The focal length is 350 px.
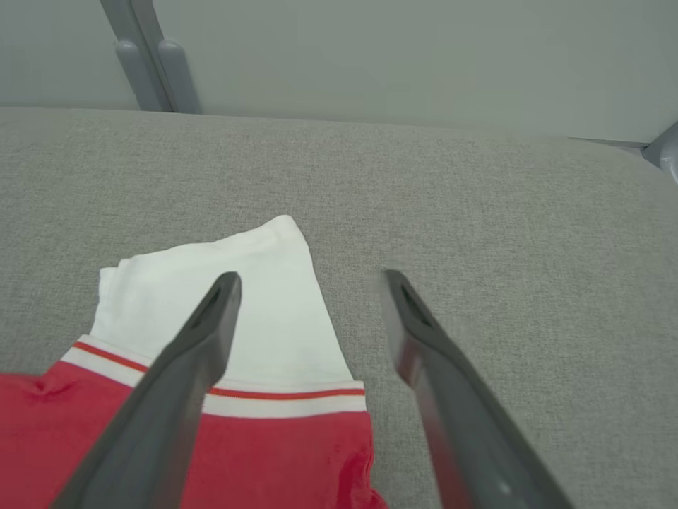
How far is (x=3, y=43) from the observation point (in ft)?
1.515

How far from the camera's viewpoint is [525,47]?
549 millimetres

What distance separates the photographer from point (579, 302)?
0.248m

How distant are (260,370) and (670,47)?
763 mm

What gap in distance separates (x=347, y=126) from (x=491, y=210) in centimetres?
13.7

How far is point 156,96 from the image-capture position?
0.573 meters

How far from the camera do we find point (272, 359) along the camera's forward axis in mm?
192

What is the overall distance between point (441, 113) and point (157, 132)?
0.534 metres

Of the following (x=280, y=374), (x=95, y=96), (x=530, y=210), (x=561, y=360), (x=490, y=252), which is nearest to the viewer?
(x=280, y=374)

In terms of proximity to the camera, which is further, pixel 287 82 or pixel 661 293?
pixel 287 82

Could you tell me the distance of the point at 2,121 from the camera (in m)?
0.254

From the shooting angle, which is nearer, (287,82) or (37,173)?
(37,173)

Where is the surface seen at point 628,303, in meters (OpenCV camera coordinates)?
(0.196, 0.033, 0.254)

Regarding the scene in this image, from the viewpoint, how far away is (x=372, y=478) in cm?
18.0

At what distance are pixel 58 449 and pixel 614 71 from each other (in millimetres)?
832

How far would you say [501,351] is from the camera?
221 mm

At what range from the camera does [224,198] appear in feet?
0.792

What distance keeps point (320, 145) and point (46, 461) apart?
26.8cm

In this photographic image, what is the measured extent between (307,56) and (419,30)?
0.166 metres

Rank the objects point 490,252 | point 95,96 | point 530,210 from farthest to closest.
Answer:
1. point 95,96
2. point 530,210
3. point 490,252

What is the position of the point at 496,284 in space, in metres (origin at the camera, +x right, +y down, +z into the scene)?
(0.103, 0.020, 0.242)

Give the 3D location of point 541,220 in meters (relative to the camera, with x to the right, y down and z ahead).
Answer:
(0.150, -0.025, 0.277)

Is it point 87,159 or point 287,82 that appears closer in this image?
point 87,159
